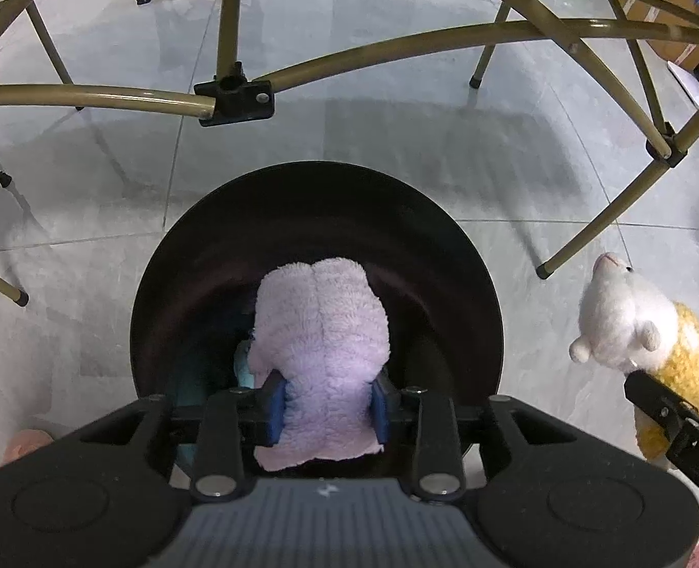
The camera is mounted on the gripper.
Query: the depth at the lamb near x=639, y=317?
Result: Approx. 147 millimetres.
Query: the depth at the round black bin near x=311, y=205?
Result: Approx. 267 millimetres.
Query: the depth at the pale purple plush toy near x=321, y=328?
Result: Approx. 135 millimetres.
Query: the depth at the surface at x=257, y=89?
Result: Approx. 206 millimetres.
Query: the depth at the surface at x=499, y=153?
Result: Approx. 631 millimetres.
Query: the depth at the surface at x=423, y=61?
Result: Approx. 706 millimetres.
